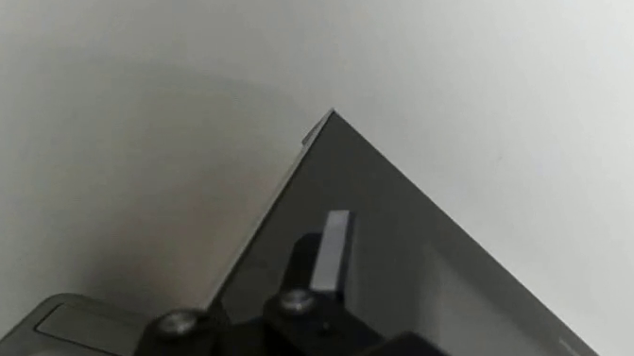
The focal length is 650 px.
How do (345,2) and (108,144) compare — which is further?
(108,144)

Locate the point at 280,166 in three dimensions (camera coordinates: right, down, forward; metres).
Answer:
(-0.019, -0.006, 0.360)

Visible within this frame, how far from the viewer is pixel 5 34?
0.361m

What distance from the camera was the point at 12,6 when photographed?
1.166 ft

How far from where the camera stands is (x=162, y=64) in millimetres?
352

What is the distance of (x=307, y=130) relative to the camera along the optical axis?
351 millimetres

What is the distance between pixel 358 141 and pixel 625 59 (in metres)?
0.144

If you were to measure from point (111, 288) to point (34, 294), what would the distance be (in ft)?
0.158

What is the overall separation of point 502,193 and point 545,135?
0.129ft

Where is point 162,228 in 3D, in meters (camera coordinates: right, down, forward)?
(-0.086, 0.029, 0.385)

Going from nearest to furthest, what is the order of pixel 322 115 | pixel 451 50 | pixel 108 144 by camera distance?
pixel 451 50
pixel 322 115
pixel 108 144

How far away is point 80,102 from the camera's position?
0.367 metres

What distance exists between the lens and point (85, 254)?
1.312ft

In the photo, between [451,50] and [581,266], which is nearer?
[451,50]

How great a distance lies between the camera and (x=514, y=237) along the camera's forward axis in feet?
1.152

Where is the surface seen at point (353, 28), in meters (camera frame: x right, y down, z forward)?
(0.019, -0.076, 0.329)

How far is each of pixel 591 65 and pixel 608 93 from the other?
1.7 cm

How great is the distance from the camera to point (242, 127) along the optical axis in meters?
0.356

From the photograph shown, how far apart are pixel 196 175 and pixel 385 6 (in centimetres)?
14.0

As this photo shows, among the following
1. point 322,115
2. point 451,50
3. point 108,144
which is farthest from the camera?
point 108,144

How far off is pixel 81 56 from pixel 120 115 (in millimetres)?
36

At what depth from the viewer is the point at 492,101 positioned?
328mm
